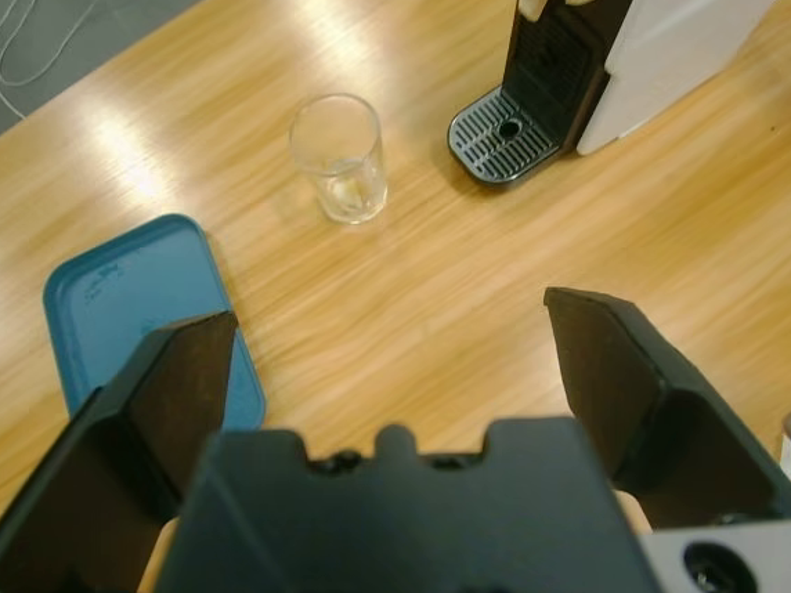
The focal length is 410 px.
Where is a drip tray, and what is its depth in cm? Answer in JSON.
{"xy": [495, 137], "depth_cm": 36.6}
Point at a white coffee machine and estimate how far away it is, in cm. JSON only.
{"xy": [596, 65], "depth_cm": 27.5}
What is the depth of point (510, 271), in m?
0.364
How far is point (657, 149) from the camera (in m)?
0.373
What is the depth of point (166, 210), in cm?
41.2
